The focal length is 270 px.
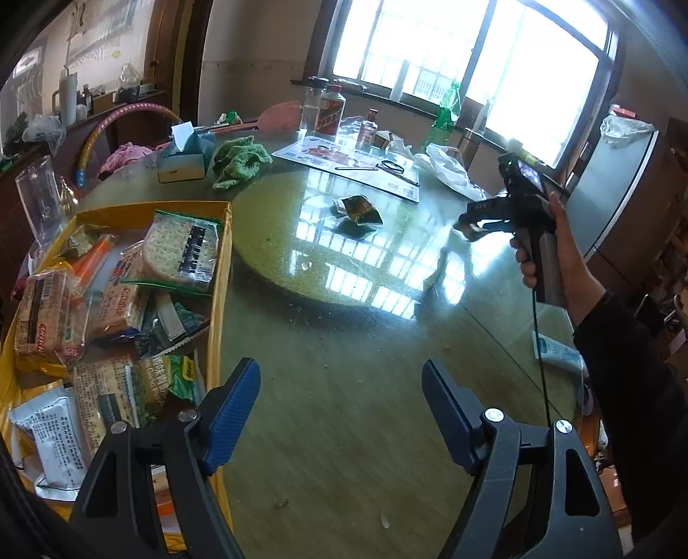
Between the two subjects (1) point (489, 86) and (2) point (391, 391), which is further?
(1) point (489, 86)

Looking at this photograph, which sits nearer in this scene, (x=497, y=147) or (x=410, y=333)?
(x=410, y=333)

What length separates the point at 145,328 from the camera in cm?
16.2

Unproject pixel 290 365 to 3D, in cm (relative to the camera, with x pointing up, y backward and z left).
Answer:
(-6.9, -23.8, 4.7)

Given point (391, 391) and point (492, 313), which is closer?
point (391, 391)

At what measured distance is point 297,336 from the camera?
26.1 centimetres

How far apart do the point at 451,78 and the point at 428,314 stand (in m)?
1.701

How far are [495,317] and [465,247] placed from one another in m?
0.149

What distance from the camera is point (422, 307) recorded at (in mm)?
328

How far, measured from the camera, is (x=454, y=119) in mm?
662

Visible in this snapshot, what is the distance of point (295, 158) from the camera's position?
49.5 cm

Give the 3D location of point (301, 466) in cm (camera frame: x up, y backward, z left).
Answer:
(-14.1, -17.9, 3.1)

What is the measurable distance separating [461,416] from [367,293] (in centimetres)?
22.9

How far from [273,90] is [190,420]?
1845mm

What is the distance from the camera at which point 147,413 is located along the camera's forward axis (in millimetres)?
121

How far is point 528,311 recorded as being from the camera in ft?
1.238

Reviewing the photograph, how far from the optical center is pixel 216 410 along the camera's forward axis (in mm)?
78

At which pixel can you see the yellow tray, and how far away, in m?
(219, 275), 0.198 m
